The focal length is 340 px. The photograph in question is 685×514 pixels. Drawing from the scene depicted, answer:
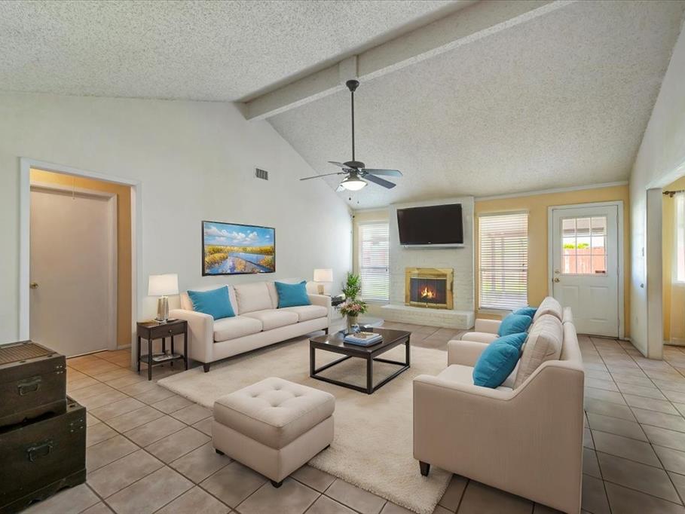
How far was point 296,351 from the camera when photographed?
4.75 metres

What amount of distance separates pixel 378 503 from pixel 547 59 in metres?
4.50

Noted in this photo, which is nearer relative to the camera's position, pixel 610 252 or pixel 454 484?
pixel 454 484

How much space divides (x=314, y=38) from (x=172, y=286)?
3170mm

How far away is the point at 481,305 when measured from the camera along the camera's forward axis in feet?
21.9

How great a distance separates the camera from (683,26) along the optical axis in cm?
321

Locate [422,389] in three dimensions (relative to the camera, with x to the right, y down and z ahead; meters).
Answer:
(0.47, 0.78, 2.01)

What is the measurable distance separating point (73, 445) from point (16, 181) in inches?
104

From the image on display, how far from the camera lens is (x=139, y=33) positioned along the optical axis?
284 centimetres

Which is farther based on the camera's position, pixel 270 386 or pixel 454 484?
pixel 270 386

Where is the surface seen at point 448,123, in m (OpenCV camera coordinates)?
(1.54, -1.95, 4.97)

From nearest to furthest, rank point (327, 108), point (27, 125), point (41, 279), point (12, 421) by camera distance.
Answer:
point (12, 421), point (27, 125), point (41, 279), point (327, 108)

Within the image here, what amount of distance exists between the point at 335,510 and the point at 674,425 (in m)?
2.76

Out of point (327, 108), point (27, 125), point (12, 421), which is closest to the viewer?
point (12, 421)

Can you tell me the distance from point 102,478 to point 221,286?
316cm

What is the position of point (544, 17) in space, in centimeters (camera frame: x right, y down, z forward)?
(201, -238, 339)

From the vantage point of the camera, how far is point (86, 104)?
377 cm

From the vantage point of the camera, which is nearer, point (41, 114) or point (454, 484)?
point (454, 484)

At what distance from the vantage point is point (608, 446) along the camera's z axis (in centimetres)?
237

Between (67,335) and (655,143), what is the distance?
7.69 m

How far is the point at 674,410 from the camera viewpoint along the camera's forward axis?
9.47 feet

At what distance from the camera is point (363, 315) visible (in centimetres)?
793

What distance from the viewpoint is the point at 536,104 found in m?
4.32
